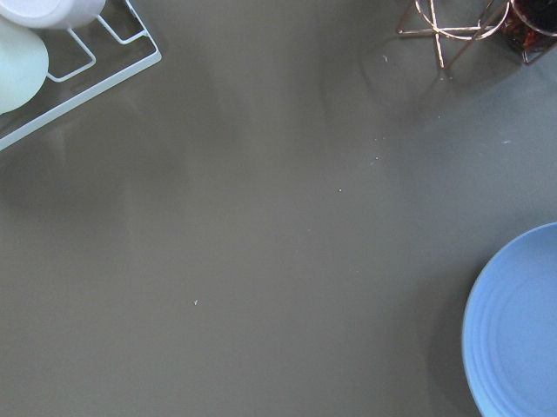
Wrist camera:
Could you estimate how far pixel [393, 147] is from the camera? A rough figure will do. The camera is separated from pixel [393, 147] by 394 mm.
Could you estimate how far pixel [94, 185] is from the camera? A rough figure will do. The camera is separated from pixel [94, 185] by 379 mm.
Could you estimate how far pixel [133, 53] is from the camera? A rough figure will do. The camera is separated from pixel [133, 53] by 395 mm.
Could you estimate how far pixel [555, 347] is from the camera? A rough figure will do. The camera is separated from pixel [555, 347] by 372 mm.
Could you estimate how far pixel [525, 378] is from the camera? A rough figure will do. The camera is separated from pixel [525, 378] by 366 mm.
